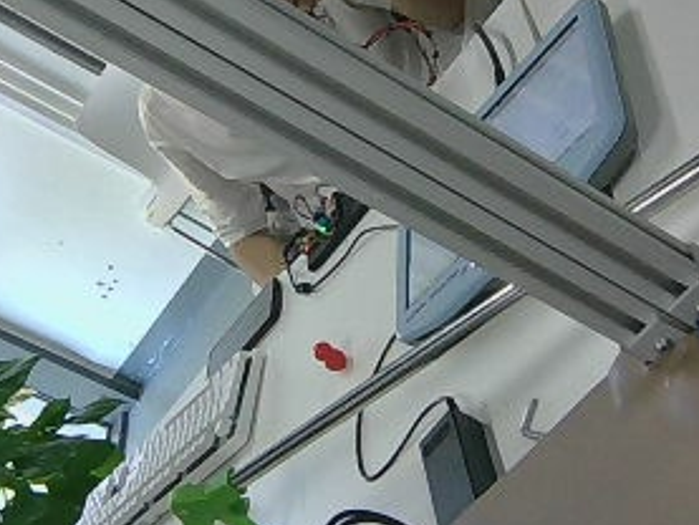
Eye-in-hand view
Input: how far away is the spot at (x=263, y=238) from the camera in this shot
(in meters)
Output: About 1.78 m from the camera.
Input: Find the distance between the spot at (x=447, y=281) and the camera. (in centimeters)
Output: About 101 cm from the camera.
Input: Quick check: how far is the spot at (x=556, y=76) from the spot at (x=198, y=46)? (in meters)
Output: About 0.54 m apart.
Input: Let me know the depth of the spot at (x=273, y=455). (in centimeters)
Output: Depth: 105 cm.
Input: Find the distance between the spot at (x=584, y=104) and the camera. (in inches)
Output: I'd estimate 37 in.
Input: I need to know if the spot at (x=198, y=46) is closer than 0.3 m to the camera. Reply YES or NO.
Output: NO
